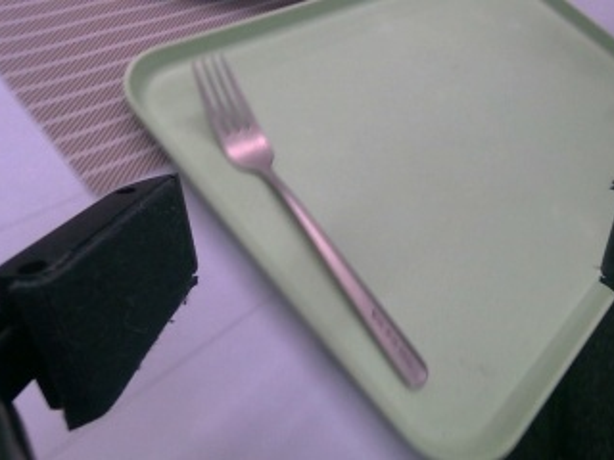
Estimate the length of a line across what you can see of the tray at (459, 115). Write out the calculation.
Physical span ≈ 27.2 cm
Opposite edges: (230, 27), (602, 310)
Apparent span = √((602 − 230)² + (310 − 27)²) = 467 px
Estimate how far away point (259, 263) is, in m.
0.188
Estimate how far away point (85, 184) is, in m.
0.193
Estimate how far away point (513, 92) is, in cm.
31.1
